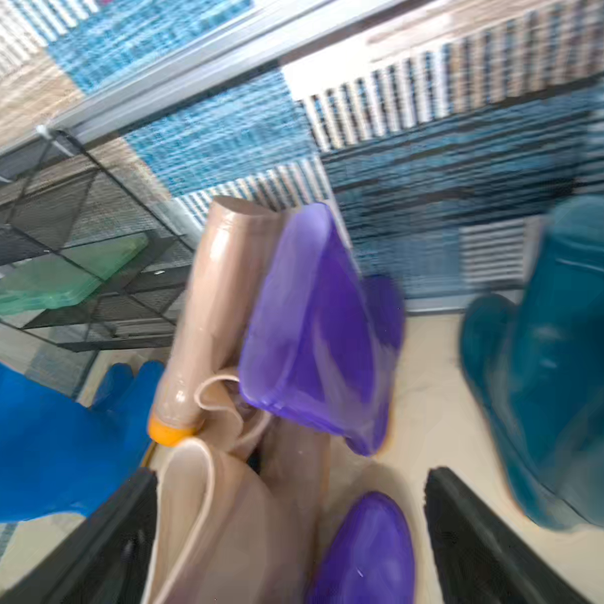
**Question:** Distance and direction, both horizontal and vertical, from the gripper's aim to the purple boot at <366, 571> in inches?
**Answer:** 2.8 inches right / 11.0 inches down

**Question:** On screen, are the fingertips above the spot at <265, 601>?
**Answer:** yes

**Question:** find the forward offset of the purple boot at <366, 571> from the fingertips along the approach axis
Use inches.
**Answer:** approx. 4.8 inches

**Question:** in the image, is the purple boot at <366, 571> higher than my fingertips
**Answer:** no

